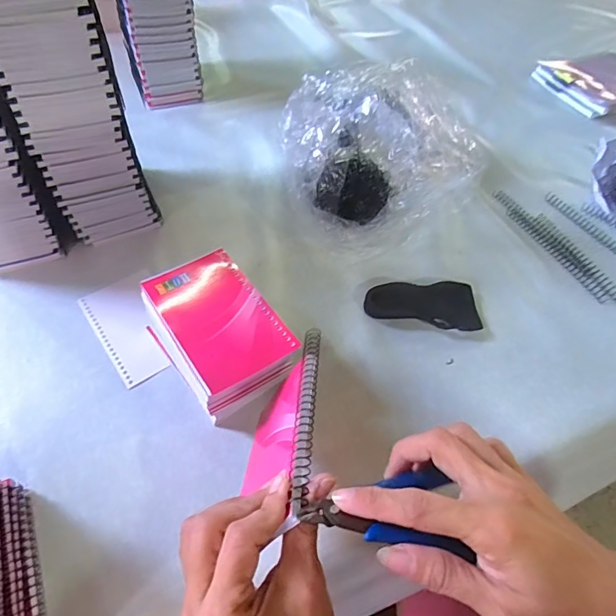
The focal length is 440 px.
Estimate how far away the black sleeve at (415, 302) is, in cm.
46.6
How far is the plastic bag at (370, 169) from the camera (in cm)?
54.5
